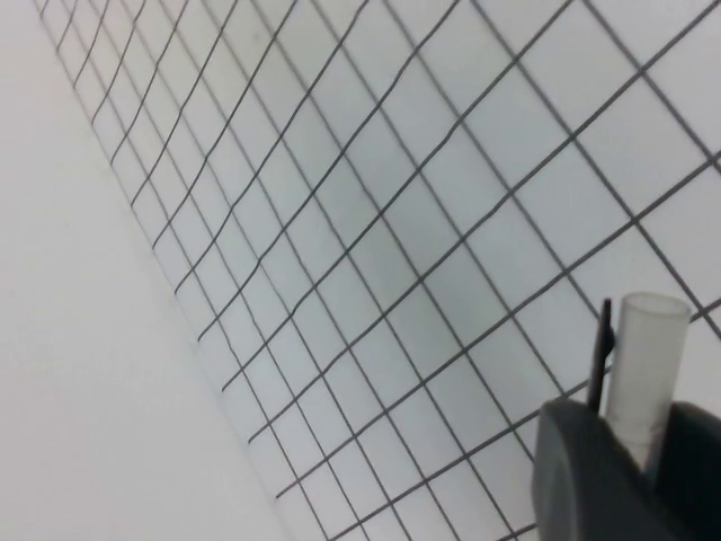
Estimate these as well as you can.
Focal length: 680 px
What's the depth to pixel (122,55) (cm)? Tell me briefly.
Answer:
Judging by eye, pixel (122,55) is 62.4 centimetres from the camera.
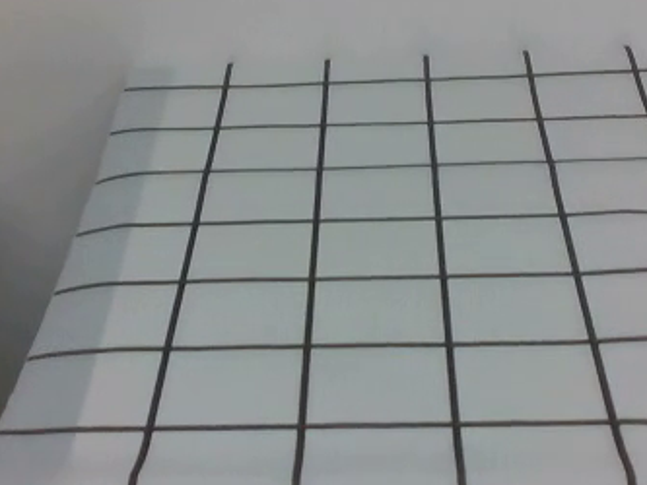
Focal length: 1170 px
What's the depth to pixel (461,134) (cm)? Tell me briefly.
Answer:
Judging by eye, pixel (461,134) is 52.9 centimetres from the camera.
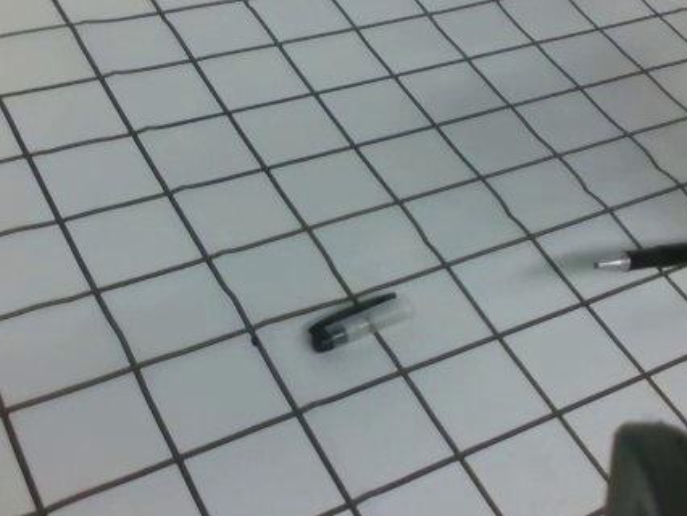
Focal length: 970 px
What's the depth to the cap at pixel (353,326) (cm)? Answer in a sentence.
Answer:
Judging by eye, the cap at pixel (353,326) is 41.5 centimetres from the camera.
